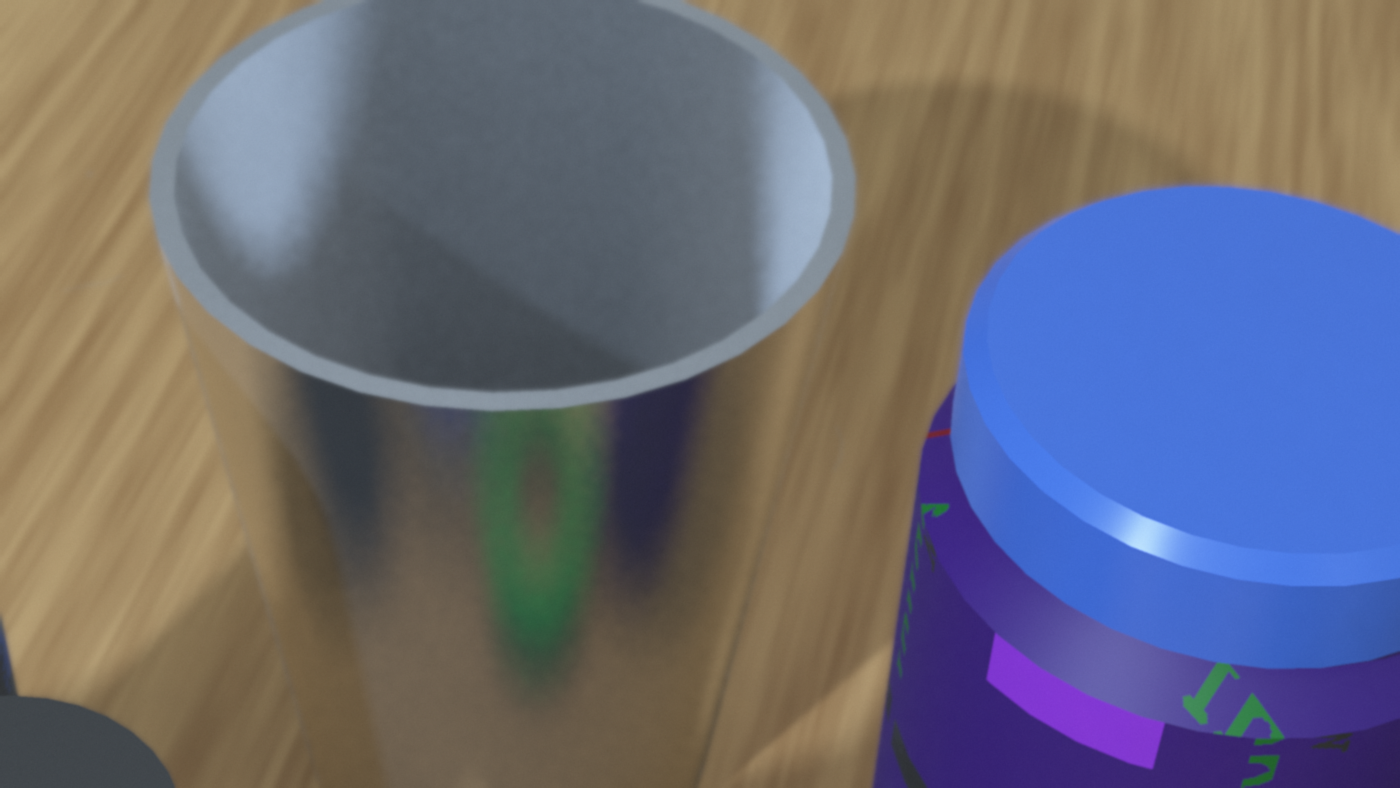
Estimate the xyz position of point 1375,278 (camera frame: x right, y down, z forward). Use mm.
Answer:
(66, -11, 251)

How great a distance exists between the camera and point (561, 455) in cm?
29.2

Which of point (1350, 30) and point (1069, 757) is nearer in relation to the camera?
point (1069, 757)

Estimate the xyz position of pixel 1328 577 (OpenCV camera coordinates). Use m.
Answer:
(0.055, 0.016, 0.223)

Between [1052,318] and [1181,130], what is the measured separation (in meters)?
0.276

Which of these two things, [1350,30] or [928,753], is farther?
[1350,30]

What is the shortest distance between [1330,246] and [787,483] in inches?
7.34

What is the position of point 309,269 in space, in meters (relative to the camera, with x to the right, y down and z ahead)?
(-0.054, -0.017, 0.356)

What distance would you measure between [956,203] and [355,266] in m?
0.161

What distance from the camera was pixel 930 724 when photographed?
26.1 cm

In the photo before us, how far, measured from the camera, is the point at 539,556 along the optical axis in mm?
307

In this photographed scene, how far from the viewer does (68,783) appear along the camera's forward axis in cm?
19.5

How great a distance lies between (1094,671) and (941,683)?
2.3 centimetres

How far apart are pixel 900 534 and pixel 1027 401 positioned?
19.0 centimetres

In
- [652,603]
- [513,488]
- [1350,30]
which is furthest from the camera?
[1350,30]

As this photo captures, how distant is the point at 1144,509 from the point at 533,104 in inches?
6.04

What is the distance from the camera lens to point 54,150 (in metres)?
0.489

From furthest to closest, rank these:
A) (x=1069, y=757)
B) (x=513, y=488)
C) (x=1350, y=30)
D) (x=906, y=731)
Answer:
1. (x=1350, y=30)
2. (x=513, y=488)
3. (x=906, y=731)
4. (x=1069, y=757)

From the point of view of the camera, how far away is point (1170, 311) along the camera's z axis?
0.246 metres

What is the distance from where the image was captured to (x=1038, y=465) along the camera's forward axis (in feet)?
0.759

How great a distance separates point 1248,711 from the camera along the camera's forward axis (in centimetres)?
23.4

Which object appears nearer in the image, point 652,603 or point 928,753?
point 928,753

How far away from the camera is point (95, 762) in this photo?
0.645 ft
